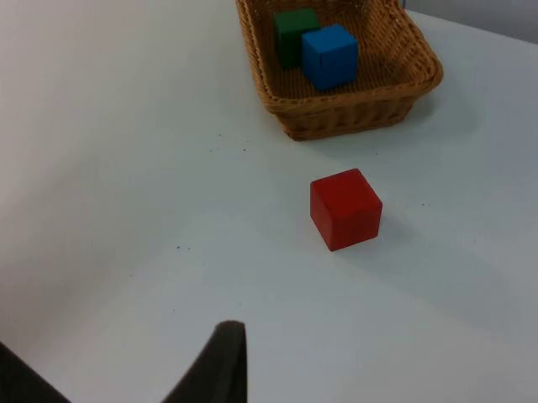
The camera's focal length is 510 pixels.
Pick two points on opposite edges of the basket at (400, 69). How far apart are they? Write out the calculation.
Physical size ≈ 20.0 cm
Edge pixels: (251, 70), (441, 70)
Size in pixels = 441 - 251 = 190 px
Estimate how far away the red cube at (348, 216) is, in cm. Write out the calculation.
Physical size ≈ 6.6 cm
Edge pixels: (335, 175), (357, 241)
Size in pixels = √((357 - 335)² + (241 - 175)²) = 70 px
Distance from the camera = focal length × physical size / size in pixels = 510 × 6.6 / 70 = 48.1 cm
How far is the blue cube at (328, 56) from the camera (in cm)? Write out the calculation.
Physical size ≈ 7.1 cm
Edge pixels: (302, 65), (358, 48)
Size in pixels = √((358 - 302)² + (65 - 48)²) = 59 px
Distance from the camera = focal length × physical size / size in pixels = 510 × 7.1 / 59 = 61.4 cm
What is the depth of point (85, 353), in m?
0.425
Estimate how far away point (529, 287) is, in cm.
44.1
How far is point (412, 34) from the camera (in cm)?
58.7
